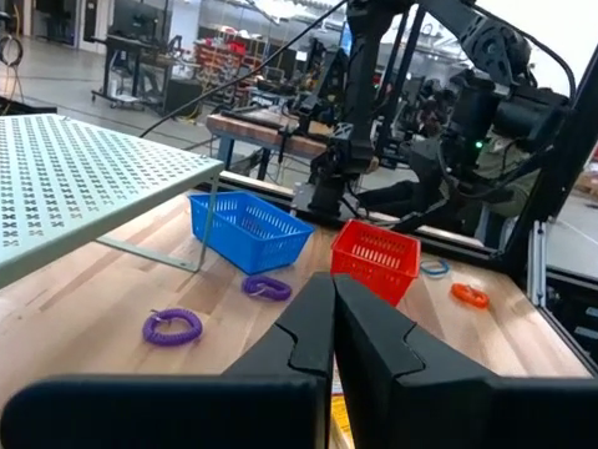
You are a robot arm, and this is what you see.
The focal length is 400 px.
Quick one: depth of point x=101, y=137? About 42.6 cm
Which sits in front relative to the camera, point x=47, y=55 or point x=454, y=342? Point x=454, y=342
Which one is closer up, point x=37, y=301 or point x=121, y=81? Point x=37, y=301
Tell me the distance from the viewpoint to point x=80, y=102. About 370.7 cm
distance point x=80, y=102 and point x=101, y=137 About 389.4 cm
